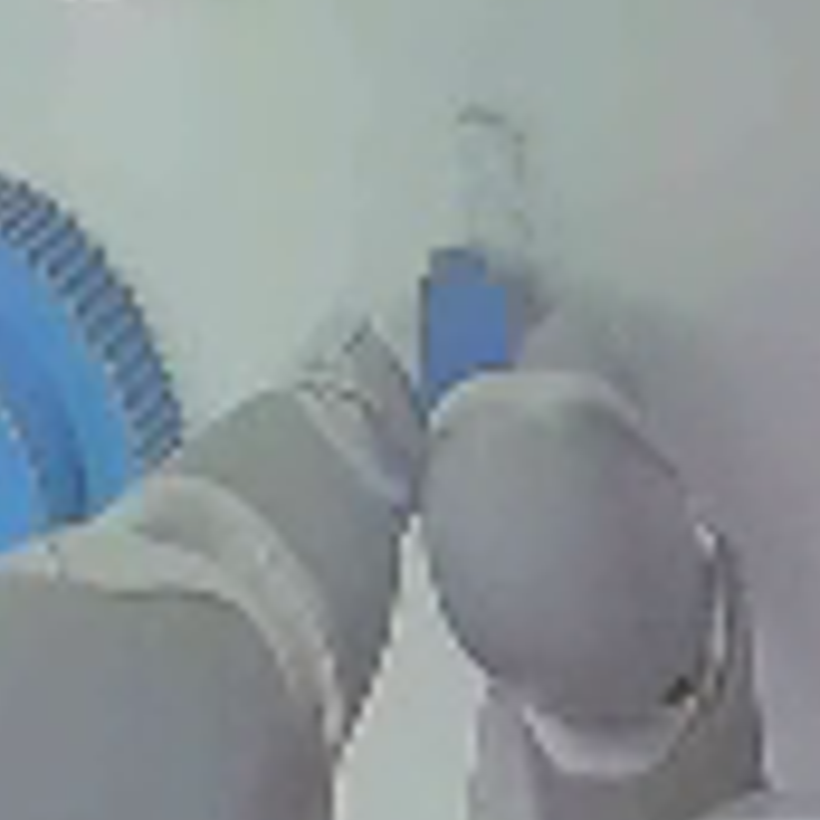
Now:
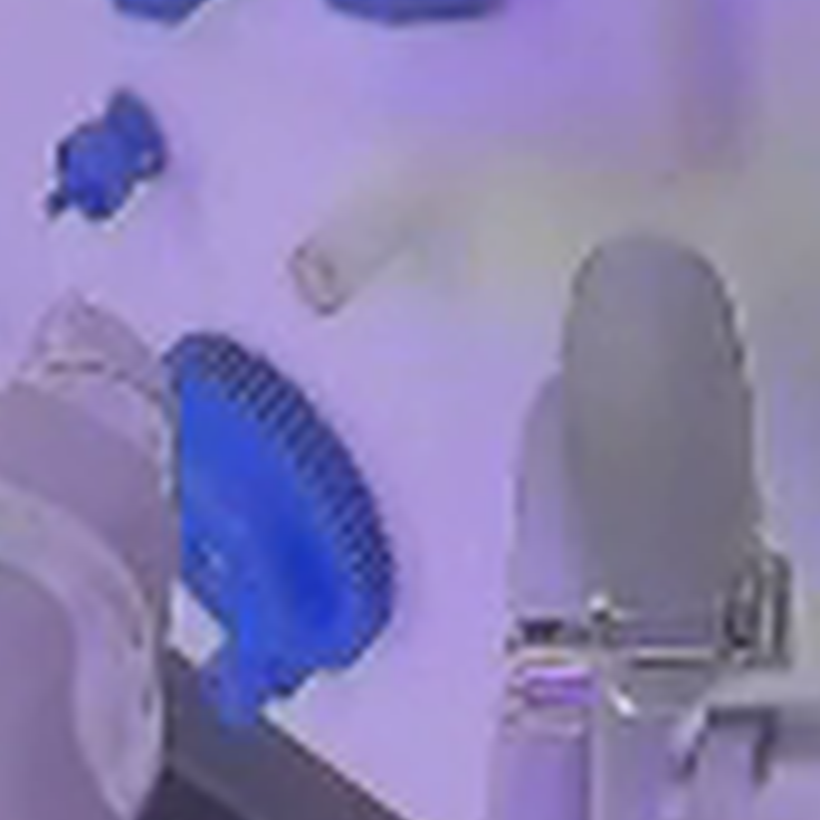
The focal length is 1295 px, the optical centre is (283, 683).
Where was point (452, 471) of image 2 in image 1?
[238, 231]
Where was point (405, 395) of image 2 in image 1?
[180, 145]
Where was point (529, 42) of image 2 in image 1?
out of view
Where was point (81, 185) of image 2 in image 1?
out of view
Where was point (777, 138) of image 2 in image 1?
out of view
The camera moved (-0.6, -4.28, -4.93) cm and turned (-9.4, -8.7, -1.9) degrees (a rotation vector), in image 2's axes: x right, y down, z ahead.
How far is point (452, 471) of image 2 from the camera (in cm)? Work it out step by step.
In image 1: (238, 231)
Lens distortion: too large to triangulate
Depth by eye ≈ 19.3 cm
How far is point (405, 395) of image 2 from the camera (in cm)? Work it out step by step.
In image 1: (180, 145)
Lens distortion: too large to triangulate
Depth by eye ≈ 19.2 cm
